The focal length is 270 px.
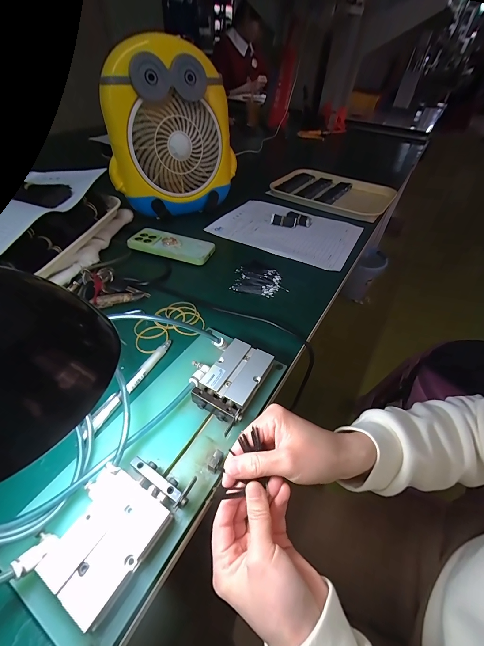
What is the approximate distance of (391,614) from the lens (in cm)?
37.4

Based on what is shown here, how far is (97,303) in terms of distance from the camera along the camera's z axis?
1.303 ft

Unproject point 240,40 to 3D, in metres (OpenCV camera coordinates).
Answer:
(-0.012, -1.707, 1.658)

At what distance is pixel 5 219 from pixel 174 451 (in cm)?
40.3

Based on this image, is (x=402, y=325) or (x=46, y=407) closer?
(x=46, y=407)

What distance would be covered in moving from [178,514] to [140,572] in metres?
0.042

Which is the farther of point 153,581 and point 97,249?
point 97,249

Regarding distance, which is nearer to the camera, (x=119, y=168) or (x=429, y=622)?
(x=429, y=622)

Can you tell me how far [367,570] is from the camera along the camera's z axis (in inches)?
15.97

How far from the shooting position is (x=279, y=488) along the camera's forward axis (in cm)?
23.3

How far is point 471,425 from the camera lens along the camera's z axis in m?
0.291

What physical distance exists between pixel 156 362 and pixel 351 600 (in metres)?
0.443

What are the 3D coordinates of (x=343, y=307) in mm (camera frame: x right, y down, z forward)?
(612, -92, 1656)

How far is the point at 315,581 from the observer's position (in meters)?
0.210

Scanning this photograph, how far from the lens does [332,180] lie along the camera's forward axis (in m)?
0.815

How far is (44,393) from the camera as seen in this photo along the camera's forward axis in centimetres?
13.3

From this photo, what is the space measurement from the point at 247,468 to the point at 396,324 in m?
1.970

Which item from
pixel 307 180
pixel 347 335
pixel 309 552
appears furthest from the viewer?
pixel 347 335

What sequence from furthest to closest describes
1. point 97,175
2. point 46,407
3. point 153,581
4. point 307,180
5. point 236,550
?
point 307,180, point 97,175, point 236,550, point 153,581, point 46,407

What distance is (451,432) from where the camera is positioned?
28.2 cm

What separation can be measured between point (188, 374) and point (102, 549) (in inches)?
6.32

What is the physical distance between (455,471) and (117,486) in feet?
1.064

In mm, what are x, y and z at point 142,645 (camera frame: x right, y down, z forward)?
(-227, 738, 629)
